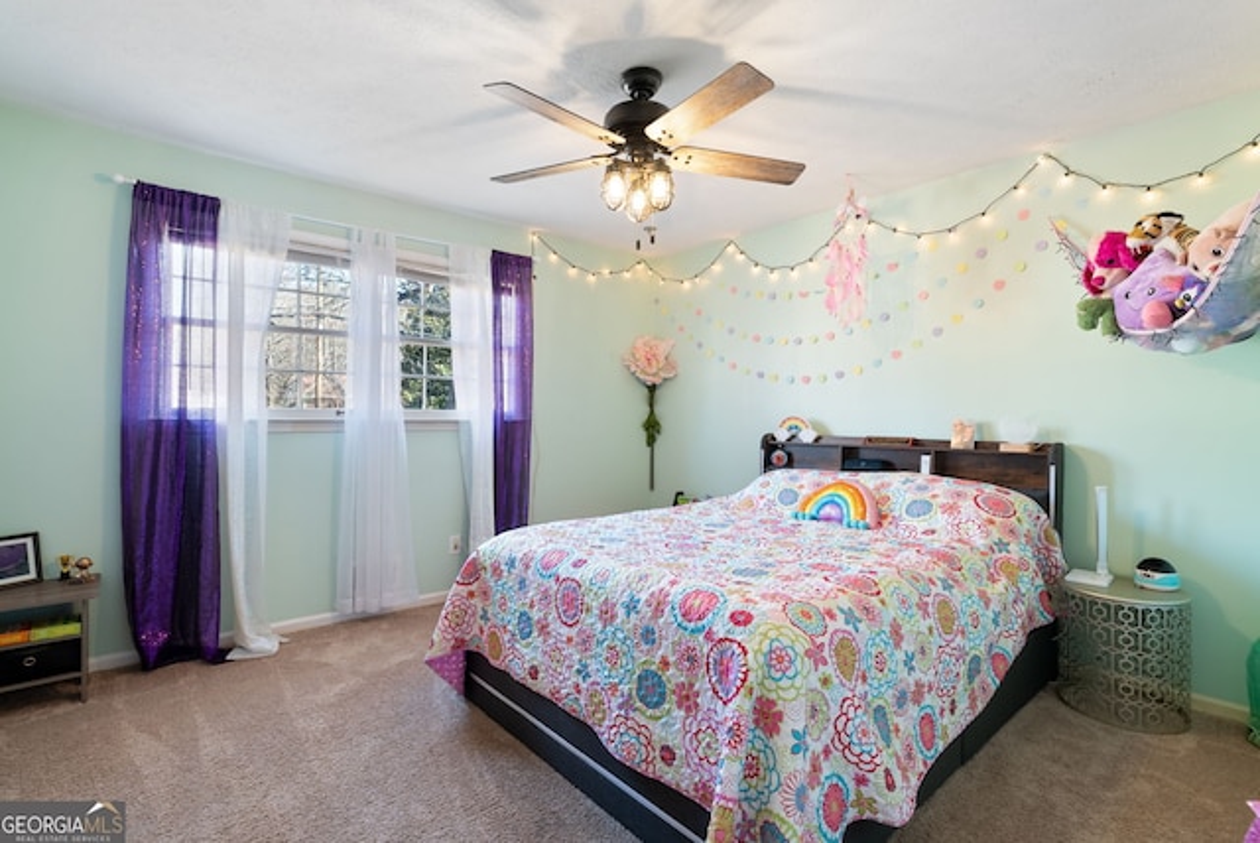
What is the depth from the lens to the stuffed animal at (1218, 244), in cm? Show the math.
Opposite edges: (1247, 201), (1199, 276)
Physical span across the line of sight ≈ 30.8 cm
Apparent span = sqrt((1247 - 1199)^2 + (276 - 201)^2) = 89 px
Focal length ≈ 590 px
Depth = focal length * physical span / apparent span = 590 * 30.8 / 89 = 204.2 cm
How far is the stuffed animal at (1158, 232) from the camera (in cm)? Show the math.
Opposite edges: (1129, 250), (1179, 212)
Physical span across the line of sight ≈ 24.8 cm
Apparent span = sqrt((1179 - 1129)^2 + (250 - 212)^2) = 63 px
Depth = focal length * physical span / apparent span = 590 * 24.8 / 63 = 232.3 cm
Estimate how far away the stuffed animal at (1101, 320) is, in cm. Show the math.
Opposite edges: (1076, 318), (1116, 318)
Physical span across the line of sight ≈ 16.8 cm
Apparent span = 1116 - 1076 = 40 px
Depth = focal length * physical span / apparent span = 590 * 16.8 / 40 = 247.8 cm
